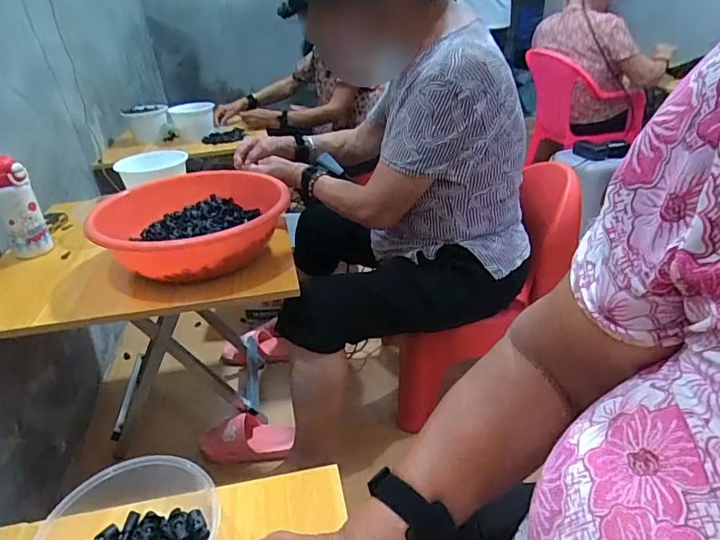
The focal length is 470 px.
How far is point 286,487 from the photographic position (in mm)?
449

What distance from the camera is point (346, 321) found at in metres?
0.965

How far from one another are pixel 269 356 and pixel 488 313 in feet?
2.096

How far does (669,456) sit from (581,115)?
200.4 centimetres

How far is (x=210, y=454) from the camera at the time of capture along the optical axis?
42.15 inches

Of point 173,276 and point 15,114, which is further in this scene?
point 15,114

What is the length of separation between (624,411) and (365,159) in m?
0.996

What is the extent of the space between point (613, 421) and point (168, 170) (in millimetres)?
1029

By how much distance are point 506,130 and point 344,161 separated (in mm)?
447

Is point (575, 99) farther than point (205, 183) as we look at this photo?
Yes

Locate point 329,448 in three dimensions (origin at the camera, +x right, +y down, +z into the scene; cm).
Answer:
(-7.3, 42.3, 111.8)

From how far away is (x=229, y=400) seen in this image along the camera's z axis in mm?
1099

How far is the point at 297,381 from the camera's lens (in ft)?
2.783

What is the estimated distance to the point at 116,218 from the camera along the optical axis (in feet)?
2.903

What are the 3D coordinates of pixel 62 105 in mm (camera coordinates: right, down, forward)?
(-835, -462, 1269)

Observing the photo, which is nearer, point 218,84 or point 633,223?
point 633,223

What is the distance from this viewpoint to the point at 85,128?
1.393 metres

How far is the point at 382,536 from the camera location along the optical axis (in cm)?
32.4

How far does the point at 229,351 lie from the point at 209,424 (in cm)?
33.6

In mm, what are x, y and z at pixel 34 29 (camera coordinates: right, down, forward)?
(-828, -613, 1145)

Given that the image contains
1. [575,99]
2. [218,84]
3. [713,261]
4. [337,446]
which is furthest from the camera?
[218,84]

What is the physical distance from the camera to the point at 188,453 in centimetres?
109.2

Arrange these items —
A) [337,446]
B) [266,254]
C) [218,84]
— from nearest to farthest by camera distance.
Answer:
[266,254], [337,446], [218,84]
